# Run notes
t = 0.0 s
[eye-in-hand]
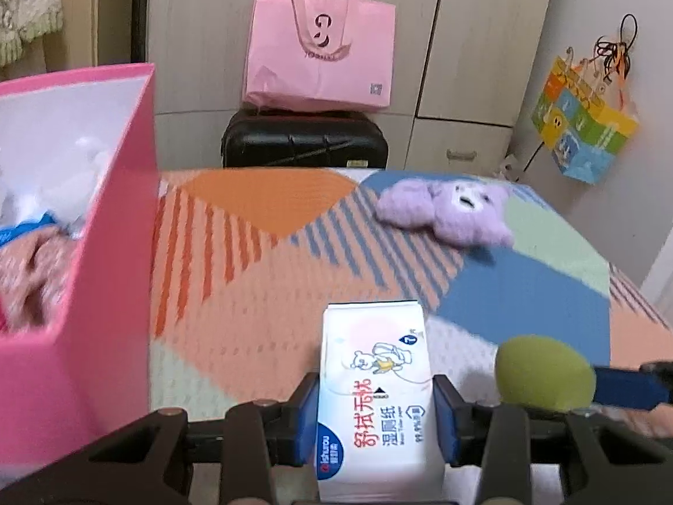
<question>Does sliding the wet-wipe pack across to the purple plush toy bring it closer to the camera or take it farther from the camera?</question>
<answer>Farther.</answer>
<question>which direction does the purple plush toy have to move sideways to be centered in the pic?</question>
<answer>Left.</answer>
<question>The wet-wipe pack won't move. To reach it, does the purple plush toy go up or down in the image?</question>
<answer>Down.</answer>
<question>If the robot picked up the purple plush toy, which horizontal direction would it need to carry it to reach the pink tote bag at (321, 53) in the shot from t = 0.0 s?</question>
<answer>Left.</answer>
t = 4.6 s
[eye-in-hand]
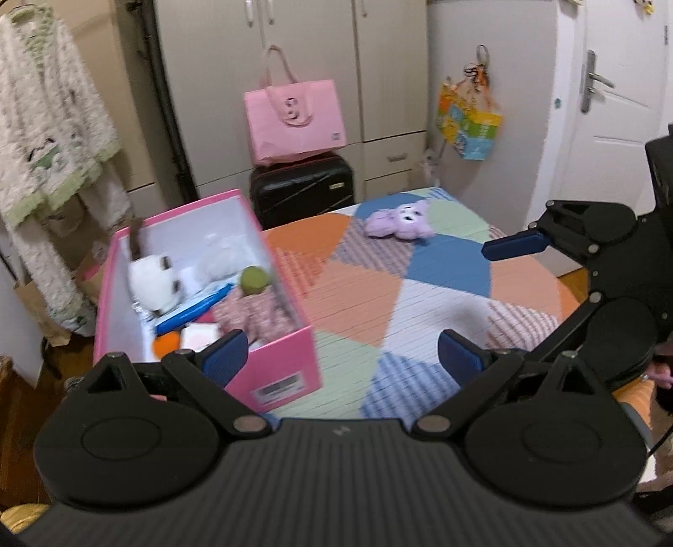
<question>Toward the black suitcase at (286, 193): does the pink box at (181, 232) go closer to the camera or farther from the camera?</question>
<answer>Farther.</answer>
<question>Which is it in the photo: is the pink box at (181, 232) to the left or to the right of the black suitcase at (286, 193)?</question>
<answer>Left.</answer>
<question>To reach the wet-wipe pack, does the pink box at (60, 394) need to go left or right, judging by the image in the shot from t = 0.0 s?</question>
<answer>Right.</answer>
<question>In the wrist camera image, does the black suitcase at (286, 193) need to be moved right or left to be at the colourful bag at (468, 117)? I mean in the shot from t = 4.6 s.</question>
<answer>Right.</answer>
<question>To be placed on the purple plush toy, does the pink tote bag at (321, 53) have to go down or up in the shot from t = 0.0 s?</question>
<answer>Down.</answer>
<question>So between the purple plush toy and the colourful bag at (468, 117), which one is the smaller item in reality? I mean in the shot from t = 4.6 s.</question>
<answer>The purple plush toy.</answer>
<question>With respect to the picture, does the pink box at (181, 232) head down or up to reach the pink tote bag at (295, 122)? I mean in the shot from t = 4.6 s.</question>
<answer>Up.</answer>
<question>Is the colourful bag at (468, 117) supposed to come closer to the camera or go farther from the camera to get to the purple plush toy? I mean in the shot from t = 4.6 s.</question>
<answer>Closer.</answer>
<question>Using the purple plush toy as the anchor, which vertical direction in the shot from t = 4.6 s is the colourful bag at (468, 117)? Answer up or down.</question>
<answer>Up.</answer>
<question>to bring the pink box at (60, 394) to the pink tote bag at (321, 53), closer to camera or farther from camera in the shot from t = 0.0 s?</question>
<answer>Farther.</answer>
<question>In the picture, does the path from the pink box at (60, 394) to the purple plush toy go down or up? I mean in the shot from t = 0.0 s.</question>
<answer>Up.</answer>
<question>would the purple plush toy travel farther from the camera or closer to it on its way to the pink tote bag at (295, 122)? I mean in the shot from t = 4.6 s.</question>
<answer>Farther.</answer>
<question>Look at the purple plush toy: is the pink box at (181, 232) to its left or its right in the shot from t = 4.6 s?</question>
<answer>Left.</answer>
